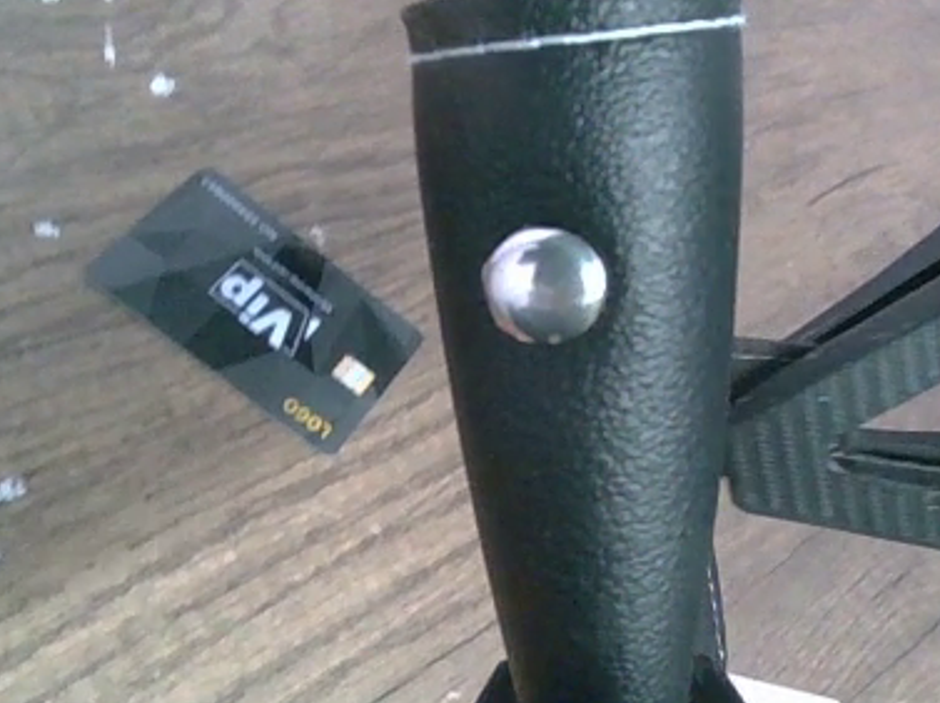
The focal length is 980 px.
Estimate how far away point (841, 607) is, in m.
0.36
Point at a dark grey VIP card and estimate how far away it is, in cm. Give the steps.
Pixel: (208, 265)
Edge pixels: (143, 220), (377, 398)
Size in the image = √((377 - 143)² + (398 - 220)²) = 294 px
Real size ≈ 8.5 cm
Depth = focal length × real size / size in the image = 980 × 8.5 / 294 = 28.3 cm
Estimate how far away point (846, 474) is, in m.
0.14
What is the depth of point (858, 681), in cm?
34.7
